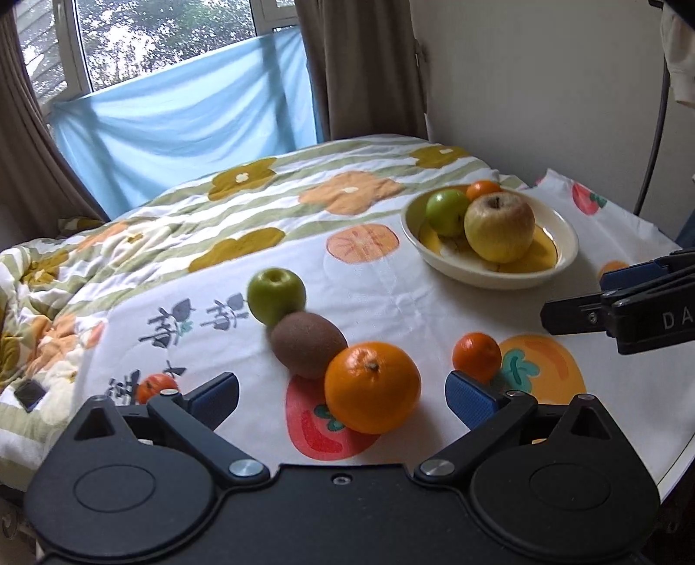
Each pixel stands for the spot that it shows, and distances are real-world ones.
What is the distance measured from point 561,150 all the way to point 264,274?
100.2 cm

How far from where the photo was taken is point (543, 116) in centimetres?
75.7

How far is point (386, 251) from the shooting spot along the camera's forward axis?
0.352 meters

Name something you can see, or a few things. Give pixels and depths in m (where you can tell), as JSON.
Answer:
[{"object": "large orange", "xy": [372, 386], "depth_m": 0.181}, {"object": "kiwi", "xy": [308, 344], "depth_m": 0.232}, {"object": "bowl", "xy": [564, 256]}]

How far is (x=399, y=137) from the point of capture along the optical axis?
4.254 feet

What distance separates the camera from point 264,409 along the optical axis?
23.0cm

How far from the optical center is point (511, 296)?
0.907 ft

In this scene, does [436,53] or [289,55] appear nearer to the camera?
[436,53]

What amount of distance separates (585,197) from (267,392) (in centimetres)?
48.9

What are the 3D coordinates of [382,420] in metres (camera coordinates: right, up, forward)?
(0.025, -0.071, 0.184)

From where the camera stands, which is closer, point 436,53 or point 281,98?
point 436,53

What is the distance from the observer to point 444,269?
0.932 ft

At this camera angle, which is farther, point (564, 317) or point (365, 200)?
point (365, 200)

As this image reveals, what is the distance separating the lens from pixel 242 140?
4.591 feet

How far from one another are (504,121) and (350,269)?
1.037 metres

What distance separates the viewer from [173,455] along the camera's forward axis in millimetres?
60

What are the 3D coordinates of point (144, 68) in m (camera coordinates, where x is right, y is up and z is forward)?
(-0.930, 1.099, 1.006)

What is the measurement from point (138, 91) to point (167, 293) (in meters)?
1.402
